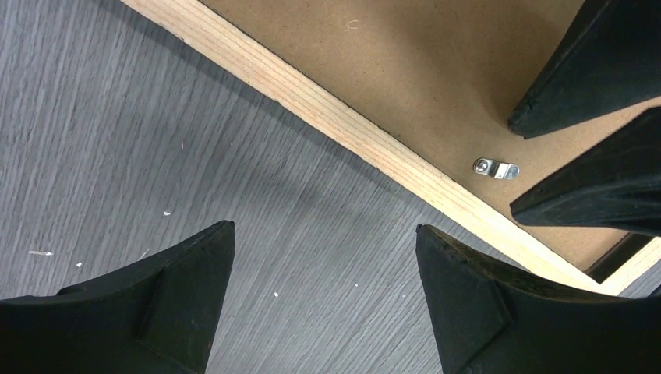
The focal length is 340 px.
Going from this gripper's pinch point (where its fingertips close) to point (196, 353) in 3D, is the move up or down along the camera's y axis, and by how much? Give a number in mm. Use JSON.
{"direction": "down", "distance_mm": 36}

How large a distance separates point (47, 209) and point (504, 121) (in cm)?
21.6

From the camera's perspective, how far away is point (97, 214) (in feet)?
0.529

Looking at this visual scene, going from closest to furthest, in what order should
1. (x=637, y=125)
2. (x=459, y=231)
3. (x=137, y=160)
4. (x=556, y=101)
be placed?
(x=637, y=125), (x=556, y=101), (x=137, y=160), (x=459, y=231)

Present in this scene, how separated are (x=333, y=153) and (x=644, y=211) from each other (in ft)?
0.373

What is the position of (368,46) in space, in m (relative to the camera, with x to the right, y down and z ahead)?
(0.015, -0.057, 0.133)

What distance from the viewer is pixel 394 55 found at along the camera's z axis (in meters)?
0.135

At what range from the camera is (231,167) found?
0.158 metres

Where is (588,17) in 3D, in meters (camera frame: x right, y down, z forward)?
(0.078, -0.052, 0.101)

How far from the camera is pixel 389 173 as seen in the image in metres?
0.145

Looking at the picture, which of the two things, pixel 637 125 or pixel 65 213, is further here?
pixel 65 213

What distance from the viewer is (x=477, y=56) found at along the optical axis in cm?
13.8

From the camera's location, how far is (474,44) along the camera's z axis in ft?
0.446

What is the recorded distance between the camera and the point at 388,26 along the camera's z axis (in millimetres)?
131

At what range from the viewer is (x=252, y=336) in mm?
200

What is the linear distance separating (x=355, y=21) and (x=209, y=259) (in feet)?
0.342

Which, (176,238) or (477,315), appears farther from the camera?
(176,238)

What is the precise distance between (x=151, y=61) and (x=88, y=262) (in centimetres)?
10.9

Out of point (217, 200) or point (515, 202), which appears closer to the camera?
point (515, 202)

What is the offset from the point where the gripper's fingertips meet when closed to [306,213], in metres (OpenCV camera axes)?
(-0.009, -0.005, 0.022)

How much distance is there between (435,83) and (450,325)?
0.094m

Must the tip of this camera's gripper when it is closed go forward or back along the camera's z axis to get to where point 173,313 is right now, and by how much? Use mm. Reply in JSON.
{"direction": "back", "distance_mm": 58}

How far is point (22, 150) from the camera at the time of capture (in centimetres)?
14.6

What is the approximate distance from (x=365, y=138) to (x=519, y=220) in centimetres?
6.9

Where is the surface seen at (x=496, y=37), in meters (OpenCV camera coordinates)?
(0.068, -0.062, 0.136)

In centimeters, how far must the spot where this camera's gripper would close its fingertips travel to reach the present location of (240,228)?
4.8

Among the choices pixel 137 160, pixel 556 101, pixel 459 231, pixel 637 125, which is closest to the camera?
pixel 637 125
